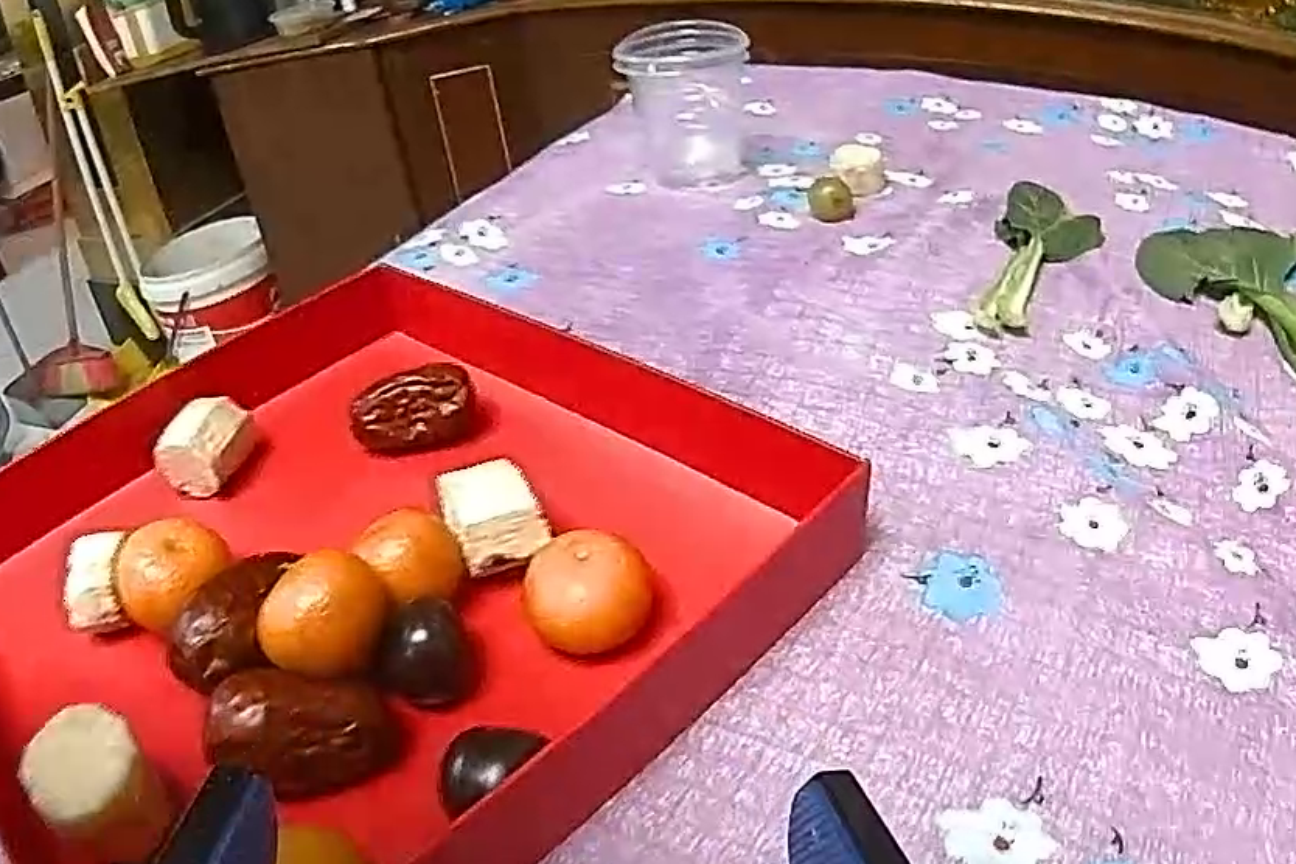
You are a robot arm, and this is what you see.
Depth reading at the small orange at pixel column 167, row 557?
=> The depth is 26.8 cm.
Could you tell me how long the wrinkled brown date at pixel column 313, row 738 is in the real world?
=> I'd guess 4.9 cm.
